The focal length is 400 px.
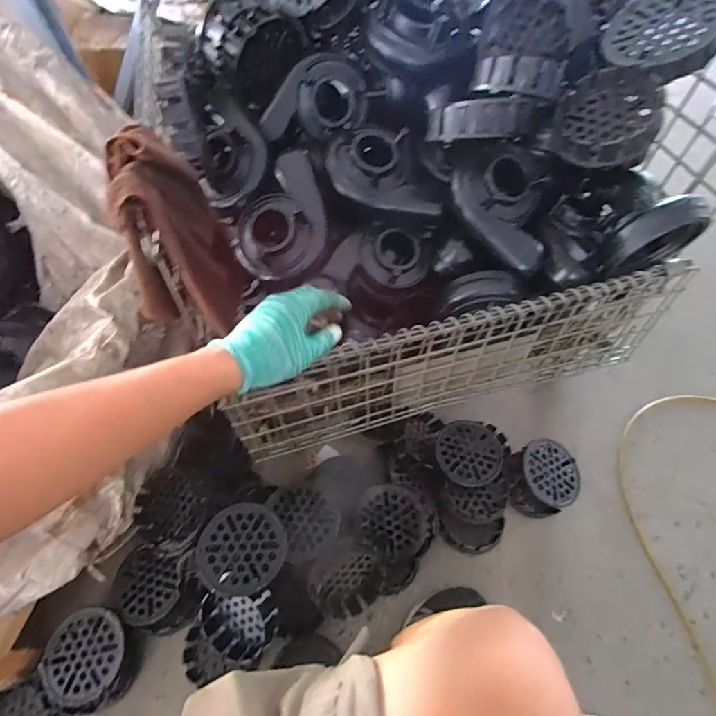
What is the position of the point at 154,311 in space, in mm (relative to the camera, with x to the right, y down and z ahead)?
(-237, -54, 466)

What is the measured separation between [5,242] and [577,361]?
1.296 m

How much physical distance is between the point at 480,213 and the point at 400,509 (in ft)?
1.716

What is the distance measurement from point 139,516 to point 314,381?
417 mm

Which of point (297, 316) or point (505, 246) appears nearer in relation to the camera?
point (297, 316)

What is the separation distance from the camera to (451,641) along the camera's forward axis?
0.317 meters

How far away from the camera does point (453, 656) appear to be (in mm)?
311

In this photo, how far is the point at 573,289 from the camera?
61.5 cm

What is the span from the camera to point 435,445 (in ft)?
2.710

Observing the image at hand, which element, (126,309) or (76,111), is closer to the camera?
(126,309)

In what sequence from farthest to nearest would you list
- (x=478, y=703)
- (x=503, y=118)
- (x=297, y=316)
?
(x=503, y=118) → (x=297, y=316) → (x=478, y=703)

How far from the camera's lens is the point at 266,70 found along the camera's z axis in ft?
2.130

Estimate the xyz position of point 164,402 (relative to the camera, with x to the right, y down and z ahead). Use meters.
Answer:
(-0.163, 0.038, 0.337)

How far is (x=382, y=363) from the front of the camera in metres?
0.620

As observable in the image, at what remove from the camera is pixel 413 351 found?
24.78 inches

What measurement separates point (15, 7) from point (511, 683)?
1392 mm

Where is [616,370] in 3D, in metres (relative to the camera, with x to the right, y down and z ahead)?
(0.655, 0.031, 1.017)

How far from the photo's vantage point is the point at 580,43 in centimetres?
57.5

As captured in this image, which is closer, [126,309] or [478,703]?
[478,703]

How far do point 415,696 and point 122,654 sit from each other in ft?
2.005

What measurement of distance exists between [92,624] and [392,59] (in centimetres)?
105.9

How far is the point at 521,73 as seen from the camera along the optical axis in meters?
0.535

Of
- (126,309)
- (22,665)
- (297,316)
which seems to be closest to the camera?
(297,316)
